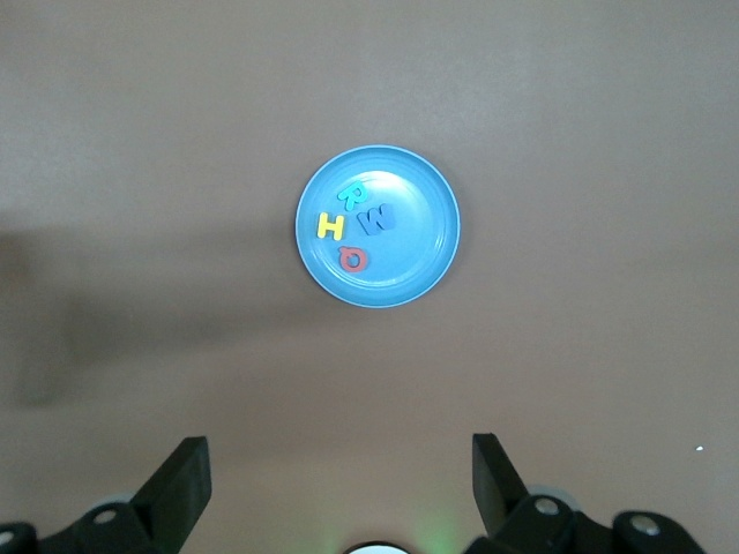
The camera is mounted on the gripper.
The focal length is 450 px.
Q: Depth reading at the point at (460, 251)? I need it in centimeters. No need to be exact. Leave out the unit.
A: 57
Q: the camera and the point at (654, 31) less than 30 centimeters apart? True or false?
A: False.
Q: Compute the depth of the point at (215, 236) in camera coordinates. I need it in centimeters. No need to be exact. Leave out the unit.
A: 56
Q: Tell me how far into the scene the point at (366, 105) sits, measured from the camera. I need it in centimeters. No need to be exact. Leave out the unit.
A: 52
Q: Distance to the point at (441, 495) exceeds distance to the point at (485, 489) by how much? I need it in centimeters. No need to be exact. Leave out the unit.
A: 53
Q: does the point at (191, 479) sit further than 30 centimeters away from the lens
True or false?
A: False.
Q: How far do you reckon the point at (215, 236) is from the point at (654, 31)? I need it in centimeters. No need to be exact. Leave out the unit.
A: 57
